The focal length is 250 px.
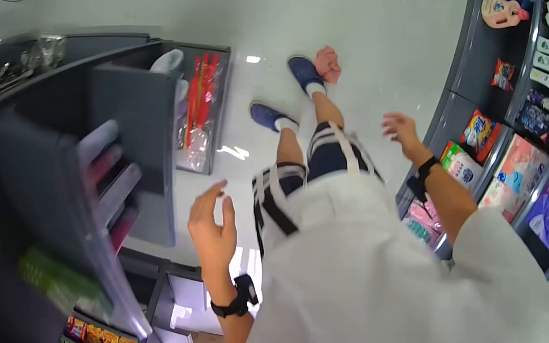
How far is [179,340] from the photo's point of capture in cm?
153.9

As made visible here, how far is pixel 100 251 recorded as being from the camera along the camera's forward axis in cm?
35.0

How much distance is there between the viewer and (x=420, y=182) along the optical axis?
0.513 m

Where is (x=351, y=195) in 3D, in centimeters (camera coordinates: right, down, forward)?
(16.5, 5.1, 51.2)

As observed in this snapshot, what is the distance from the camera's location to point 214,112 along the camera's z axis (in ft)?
3.884

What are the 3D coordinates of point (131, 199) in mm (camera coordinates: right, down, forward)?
(-519, 105, 789)

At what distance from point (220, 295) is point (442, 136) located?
4.941 ft

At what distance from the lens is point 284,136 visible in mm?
1222

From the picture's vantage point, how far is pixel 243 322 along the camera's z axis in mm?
387

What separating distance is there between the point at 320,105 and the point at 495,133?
3.499 ft

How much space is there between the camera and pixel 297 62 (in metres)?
1.210

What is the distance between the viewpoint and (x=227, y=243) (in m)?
0.393

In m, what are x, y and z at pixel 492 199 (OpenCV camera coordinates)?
(1.093, 0.148, 0.879)

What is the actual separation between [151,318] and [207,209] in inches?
77.08

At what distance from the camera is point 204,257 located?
15.52 inches

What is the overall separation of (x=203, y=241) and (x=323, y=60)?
1.123 meters
